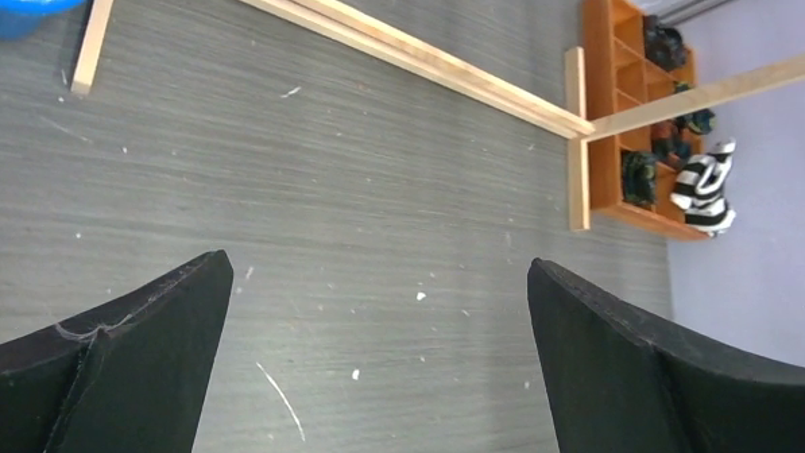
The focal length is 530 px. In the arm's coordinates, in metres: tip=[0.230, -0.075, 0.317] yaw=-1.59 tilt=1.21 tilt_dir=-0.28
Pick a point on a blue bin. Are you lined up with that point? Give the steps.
Blue bin: pixel (0, 7)
Where the gripper would land if lowered straight down: (149, 305)
Gap right in the image ≈ -0.113 m
Gap up in the image ≈ 0.142 m
Image right, in the arm's axes = (cos(yaw), sin(yaw)) = (cos(-1.59), sin(-1.59)) = (-0.019, -1.000)
Image up, in the arm's axes = (-sin(yaw), cos(yaw)) = (1.000, -0.019)
Move = gap right × image right + gap up × image up = -0.113 × (-0.019, -1.000) + 0.142 × (1.000, -0.019) = (0.144, 0.110) m
Goal = tip + move = (0.230, -0.075) + (0.144, 0.110) = (0.374, 0.035) m
Length of the move = √(0.144² + 0.110²) = 0.181 m
Lined up (within 0.02 m)? 0.181 ≥ 0.02, so no
